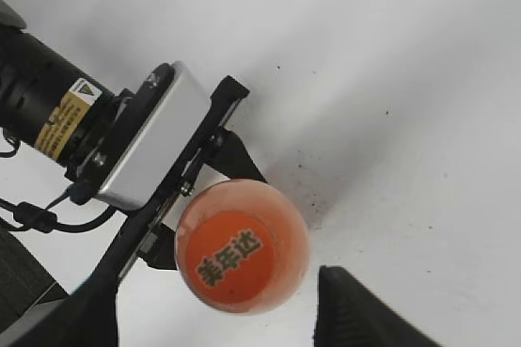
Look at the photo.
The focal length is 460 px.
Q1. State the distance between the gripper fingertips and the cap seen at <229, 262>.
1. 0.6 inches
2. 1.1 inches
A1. 2

